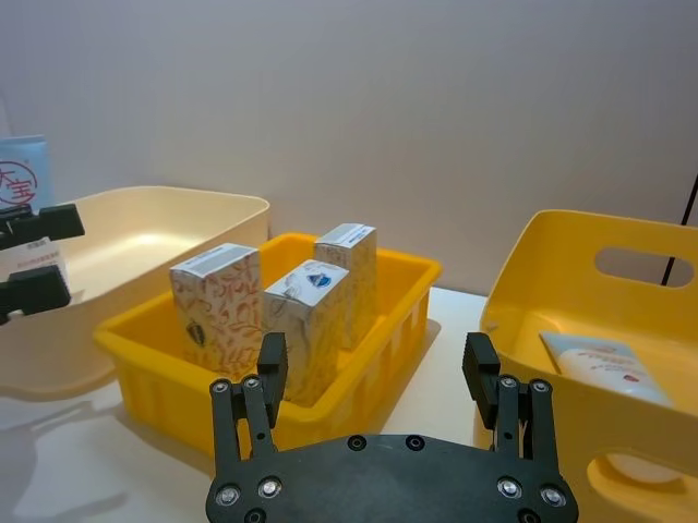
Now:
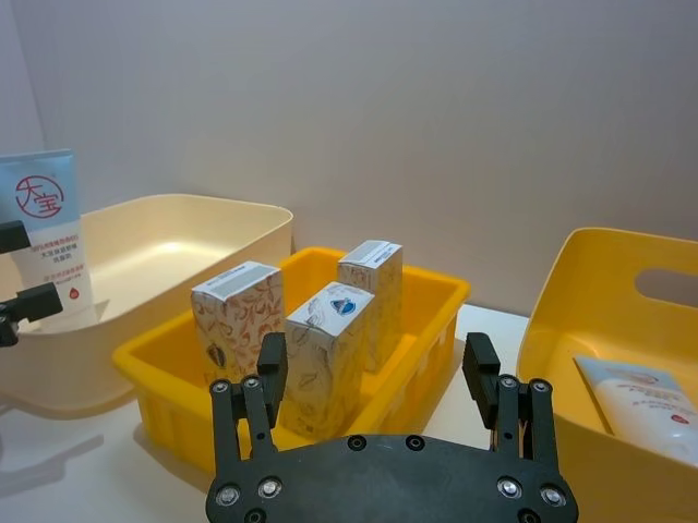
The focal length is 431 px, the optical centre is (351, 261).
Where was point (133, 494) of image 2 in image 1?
[116, 466]
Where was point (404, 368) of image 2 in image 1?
[377, 338]
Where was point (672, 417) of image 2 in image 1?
[624, 377]
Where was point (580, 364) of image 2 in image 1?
[545, 339]
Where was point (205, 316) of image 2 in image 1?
[184, 294]
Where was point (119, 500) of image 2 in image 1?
[102, 473]
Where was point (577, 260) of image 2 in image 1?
[541, 241]
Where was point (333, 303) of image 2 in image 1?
[309, 277]
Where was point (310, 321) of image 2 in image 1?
[287, 293]
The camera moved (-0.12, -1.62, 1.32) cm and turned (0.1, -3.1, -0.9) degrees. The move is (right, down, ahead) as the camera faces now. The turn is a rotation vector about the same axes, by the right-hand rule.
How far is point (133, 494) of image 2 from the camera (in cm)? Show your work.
Match in image 1: (116, 466)
Lens distortion: small
Without the rotation = (116, 466) rotated by (-0.1, 3.1, 0.9) degrees = (142, 458)
Parallax in y = 458 - 494 = -36 px
Pixels from centre = 458 - 261 = 197 px
Depth = (focal length * move down - pixels from centre * move ahead) / parallax = (431 * (-1.62) - 197 * 1.32) / (-36) = (-698.22 - 260.04) / (-36) = -958.26 / (-36) = 26.6 cm
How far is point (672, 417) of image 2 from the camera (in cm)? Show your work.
Match in image 1: (624, 377)
Lens distortion: small
Without the rotation = (624, 377) rotated by (-0.1, 3.1, 0.9) degrees = (656, 387)
Parallax in y = 387 - 417 = -30 px
Pixels from centre = 387 - 261 = 126 px
Depth = (focal length * move down - pixels from centre * move ahead) / parallax = (431 * (-1.62) - 126 * 1.32) / (-30) = (-698.22 - 166.32) / (-30) = -864.54 / (-30) = 28.8 cm
